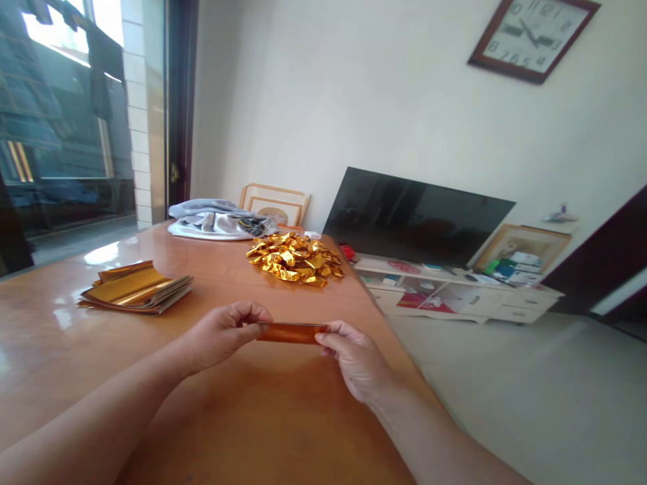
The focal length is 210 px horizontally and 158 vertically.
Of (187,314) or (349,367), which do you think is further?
(187,314)

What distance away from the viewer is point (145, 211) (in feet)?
4.322

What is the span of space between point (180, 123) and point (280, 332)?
1.443 m

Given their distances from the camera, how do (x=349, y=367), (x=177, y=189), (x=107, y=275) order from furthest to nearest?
(x=177, y=189) > (x=107, y=275) > (x=349, y=367)

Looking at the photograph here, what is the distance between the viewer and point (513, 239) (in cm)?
210.1

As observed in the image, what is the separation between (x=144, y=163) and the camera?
1.164 meters

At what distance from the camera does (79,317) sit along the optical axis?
1.057 feet

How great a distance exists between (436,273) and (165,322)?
187.6 cm

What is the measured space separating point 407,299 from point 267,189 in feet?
5.449

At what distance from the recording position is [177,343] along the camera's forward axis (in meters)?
0.217

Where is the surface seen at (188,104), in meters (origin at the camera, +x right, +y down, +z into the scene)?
(-0.690, -0.932, 1.069)

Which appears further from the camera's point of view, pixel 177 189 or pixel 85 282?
pixel 177 189

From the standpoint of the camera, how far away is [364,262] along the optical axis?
5.327 ft

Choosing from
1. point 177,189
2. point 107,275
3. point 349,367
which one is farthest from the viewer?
point 177,189

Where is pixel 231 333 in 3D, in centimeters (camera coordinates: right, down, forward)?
(-11.1, 14.6, 24.2)

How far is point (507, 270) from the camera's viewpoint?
2.098 meters

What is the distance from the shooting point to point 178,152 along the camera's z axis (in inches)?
45.49

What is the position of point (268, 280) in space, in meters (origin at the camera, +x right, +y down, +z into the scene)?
(-0.171, 0.155, 0.637)

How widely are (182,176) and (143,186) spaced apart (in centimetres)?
27.5

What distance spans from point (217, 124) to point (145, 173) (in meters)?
0.642

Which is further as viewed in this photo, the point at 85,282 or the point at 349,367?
the point at 85,282

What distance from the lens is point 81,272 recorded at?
1.434ft

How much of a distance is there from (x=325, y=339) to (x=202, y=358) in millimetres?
159
